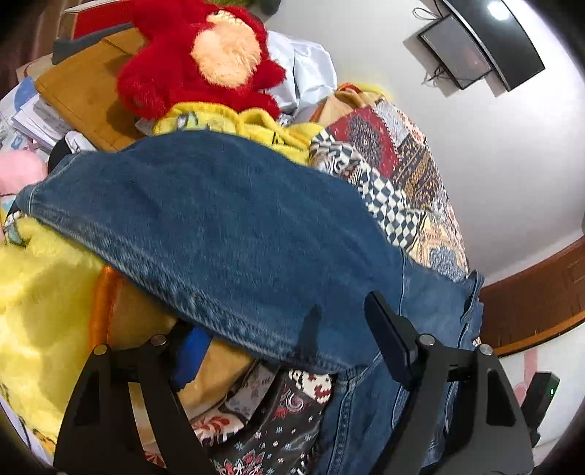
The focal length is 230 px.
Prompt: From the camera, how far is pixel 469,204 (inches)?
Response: about 53.3 inches

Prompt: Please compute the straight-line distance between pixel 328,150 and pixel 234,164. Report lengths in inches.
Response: about 6.2 inches

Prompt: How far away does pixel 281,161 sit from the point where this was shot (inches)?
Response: about 6.9 inches

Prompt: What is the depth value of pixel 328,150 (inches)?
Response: about 10.3 inches

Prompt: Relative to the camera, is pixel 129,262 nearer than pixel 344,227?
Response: yes

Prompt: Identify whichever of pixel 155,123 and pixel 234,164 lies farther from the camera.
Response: pixel 155,123

